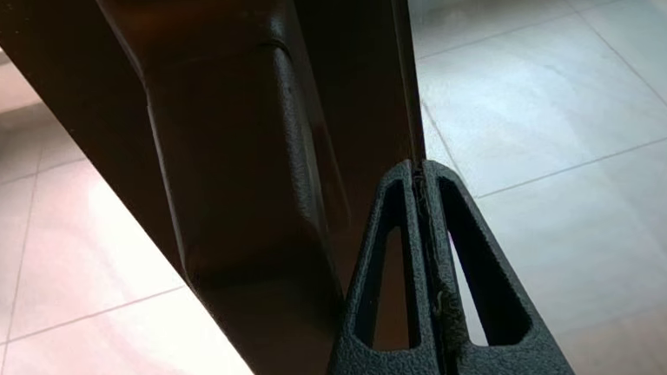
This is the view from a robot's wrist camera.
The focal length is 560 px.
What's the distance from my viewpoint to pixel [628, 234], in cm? 119.3
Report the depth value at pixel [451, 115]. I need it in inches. 57.7
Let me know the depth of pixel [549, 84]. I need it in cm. 147.6
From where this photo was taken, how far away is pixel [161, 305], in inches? 50.2
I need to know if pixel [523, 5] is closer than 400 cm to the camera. yes
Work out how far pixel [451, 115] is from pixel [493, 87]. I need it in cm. 15.6
